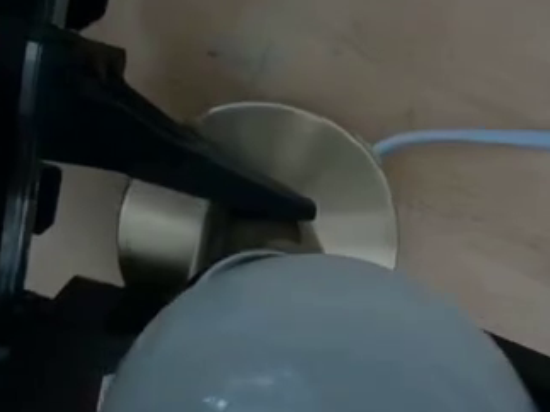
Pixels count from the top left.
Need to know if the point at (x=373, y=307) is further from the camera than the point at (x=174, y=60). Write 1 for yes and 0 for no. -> 0
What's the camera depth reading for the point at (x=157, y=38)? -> 0.208 metres
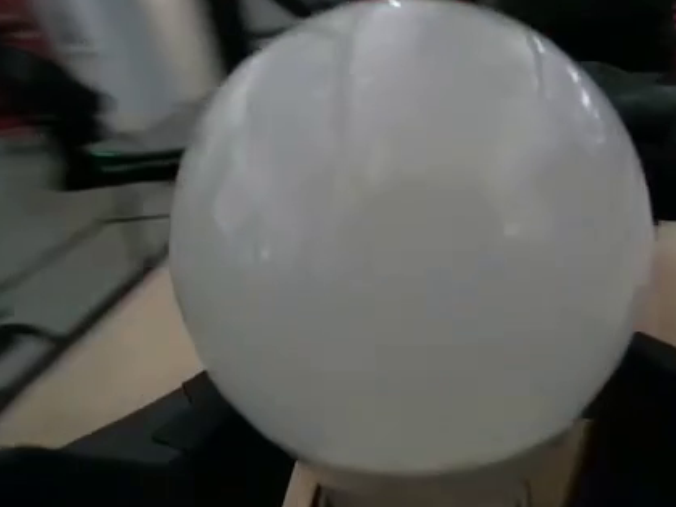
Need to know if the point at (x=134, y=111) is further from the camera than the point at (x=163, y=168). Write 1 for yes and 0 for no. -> 1
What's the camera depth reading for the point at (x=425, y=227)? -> 0.058 metres
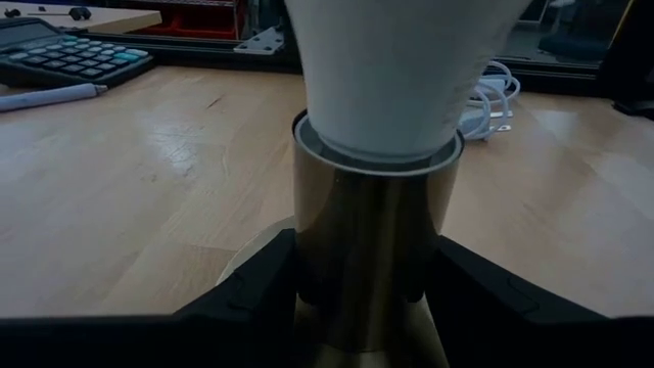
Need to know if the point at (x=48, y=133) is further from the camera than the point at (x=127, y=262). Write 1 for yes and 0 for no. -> 1
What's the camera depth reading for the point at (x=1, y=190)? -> 0.180 metres
